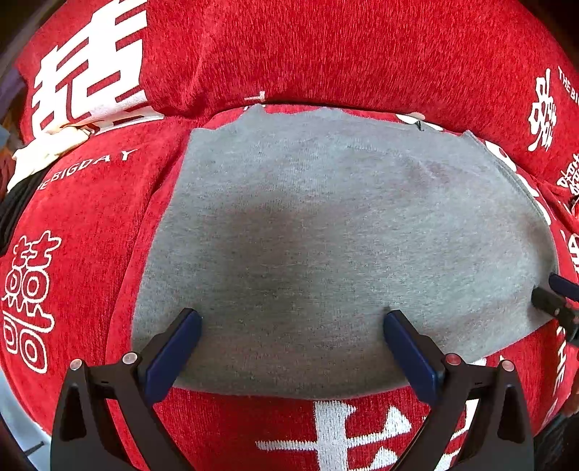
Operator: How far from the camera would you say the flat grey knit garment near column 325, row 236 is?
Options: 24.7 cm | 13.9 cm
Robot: 13.9 cm
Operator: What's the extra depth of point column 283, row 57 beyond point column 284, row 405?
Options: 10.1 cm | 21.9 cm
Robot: 10.1 cm
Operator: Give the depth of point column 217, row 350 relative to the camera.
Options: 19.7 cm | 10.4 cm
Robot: 10.4 cm
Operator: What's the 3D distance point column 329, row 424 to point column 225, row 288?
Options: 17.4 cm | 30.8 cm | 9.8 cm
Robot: 9.8 cm
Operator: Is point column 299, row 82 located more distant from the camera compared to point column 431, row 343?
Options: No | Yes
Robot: Yes
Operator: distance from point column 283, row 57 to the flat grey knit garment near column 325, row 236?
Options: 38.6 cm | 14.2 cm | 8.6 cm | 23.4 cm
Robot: 23.4 cm
